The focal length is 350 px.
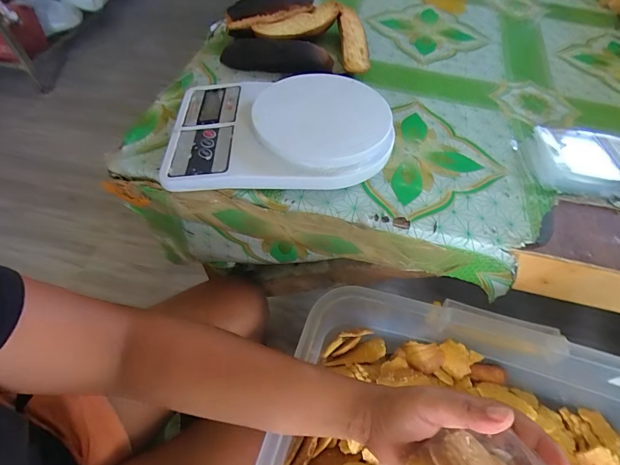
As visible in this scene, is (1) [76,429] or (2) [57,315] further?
(1) [76,429]

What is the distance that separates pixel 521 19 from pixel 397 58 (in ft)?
0.931

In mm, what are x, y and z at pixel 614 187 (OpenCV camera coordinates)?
(294, -43, 334)

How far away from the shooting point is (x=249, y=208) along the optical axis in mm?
337

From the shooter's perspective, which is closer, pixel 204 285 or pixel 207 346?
pixel 207 346

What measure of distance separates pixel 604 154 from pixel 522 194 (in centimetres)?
10.5

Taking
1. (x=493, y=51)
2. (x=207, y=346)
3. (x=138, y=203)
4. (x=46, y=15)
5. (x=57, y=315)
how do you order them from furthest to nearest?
(x=46, y=15) > (x=493, y=51) > (x=138, y=203) > (x=207, y=346) > (x=57, y=315)

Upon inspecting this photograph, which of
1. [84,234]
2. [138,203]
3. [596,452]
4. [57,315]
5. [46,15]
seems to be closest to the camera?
[57,315]

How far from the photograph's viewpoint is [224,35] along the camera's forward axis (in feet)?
1.596

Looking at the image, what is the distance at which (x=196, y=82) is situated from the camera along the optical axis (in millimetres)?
424

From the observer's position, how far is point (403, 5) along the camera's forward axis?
0.584 m

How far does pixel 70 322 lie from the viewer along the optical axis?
0.267 metres

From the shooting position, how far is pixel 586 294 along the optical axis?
1.087ft

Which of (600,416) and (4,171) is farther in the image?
(4,171)

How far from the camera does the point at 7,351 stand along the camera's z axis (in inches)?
9.09

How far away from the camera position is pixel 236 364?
0.301 m

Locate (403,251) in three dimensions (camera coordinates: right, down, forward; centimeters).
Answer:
(9.1, 1.9, 33.8)

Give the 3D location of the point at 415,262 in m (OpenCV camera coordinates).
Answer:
(0.107, 0.031, 0.350)

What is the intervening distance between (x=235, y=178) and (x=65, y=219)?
1.060 meters

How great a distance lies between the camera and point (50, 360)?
25.2cm

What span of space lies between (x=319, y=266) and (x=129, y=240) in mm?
802

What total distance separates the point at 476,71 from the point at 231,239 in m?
0.418

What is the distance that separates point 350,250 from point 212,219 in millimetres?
147
